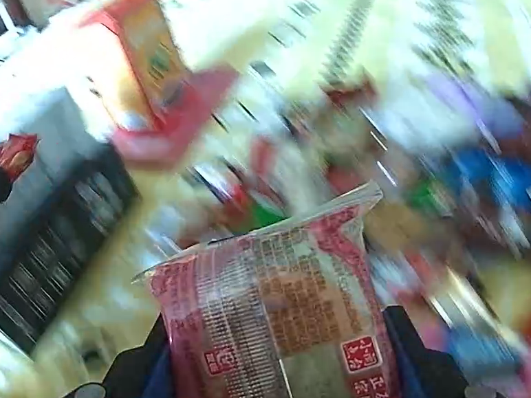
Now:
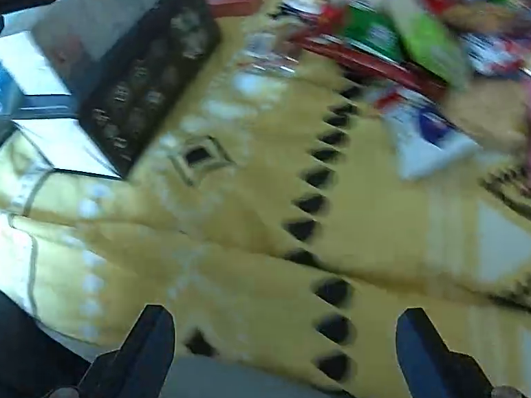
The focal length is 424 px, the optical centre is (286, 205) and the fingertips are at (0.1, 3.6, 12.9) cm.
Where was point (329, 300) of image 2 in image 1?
out of view
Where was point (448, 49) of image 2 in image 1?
[345, 277]
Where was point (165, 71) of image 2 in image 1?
[71, 245]
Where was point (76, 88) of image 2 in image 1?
out of view
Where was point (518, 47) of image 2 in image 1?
[429, 266]
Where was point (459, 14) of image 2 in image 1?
[368, 224]
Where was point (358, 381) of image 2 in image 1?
out of view
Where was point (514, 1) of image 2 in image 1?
[436, 198]
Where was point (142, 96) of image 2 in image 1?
[46, 275]
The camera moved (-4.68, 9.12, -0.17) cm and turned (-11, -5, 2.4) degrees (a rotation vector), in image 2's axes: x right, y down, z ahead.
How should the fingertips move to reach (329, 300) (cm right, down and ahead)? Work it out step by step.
Same point in image 1: out of view, so can't triangulate
Depth by eye ≈ 20.3 cm
Right of the camera = (x − centre x) × depth / focal length = (329 − 286) × 20.3 / 424 = 2.1 cm
Down from the camera = (y − centre y) × depth / focal length = (300 − 205) × 20.3 / 424 = 4.5 cm
From the fingertips = (right, down, depth) − fingertips = (2.1, 4.5, 20.3) − (0.1, 3.6, 12.9) = (2.0, 0.9, 7.4) cm
Between the fingers? no
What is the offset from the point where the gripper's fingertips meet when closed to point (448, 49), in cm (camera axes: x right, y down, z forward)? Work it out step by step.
Same point in image 1: (345, 277)
Lens distortion: too large to triangulate
Depth by eye ≈ 24.0 cm
Right of the camera ≈ 10.3 cm
Down from the camera ≈ -9.8 cm
From the fingertips = (right, down, depth) − fingertips = (10.3, -9.8, 24.0) − (0.1, 3.6, 12.9) = (10.2, -13.4, 11.1) cm
Between the fingers? no
